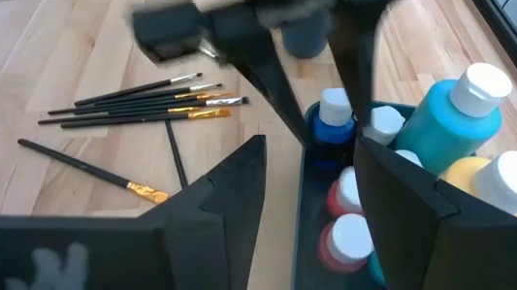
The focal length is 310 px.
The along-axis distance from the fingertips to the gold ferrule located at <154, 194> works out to 15.4 centimetres.
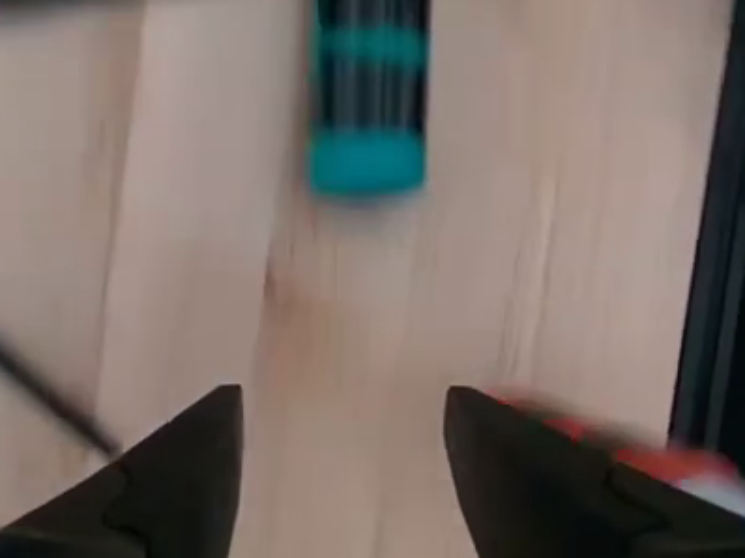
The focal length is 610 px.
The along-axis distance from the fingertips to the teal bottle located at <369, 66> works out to 7.5 centimetres.
